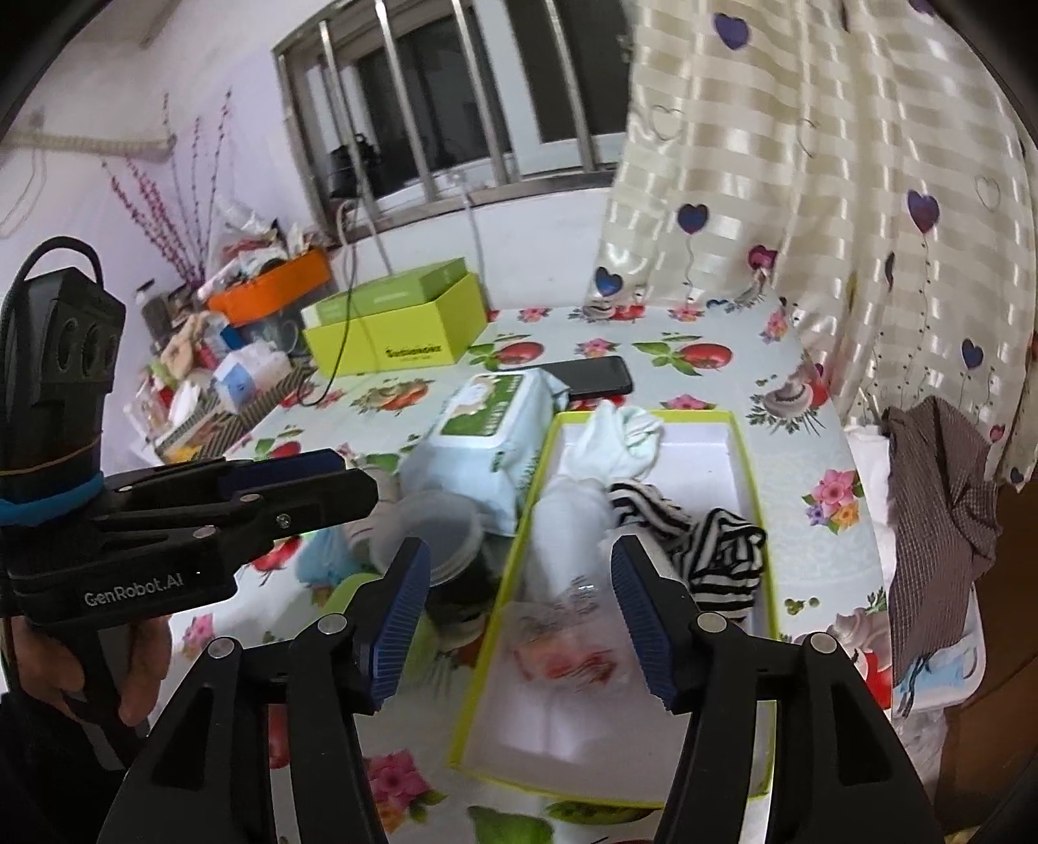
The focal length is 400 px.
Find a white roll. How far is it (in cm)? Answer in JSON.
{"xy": [571, 519], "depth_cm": 22.9}
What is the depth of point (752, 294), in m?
0.469
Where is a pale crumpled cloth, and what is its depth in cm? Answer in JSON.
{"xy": [619, 431], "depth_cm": 28.4}
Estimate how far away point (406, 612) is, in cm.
9.2
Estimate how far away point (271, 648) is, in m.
0.068
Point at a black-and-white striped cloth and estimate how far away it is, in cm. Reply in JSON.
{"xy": [706, 549], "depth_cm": 20.2}
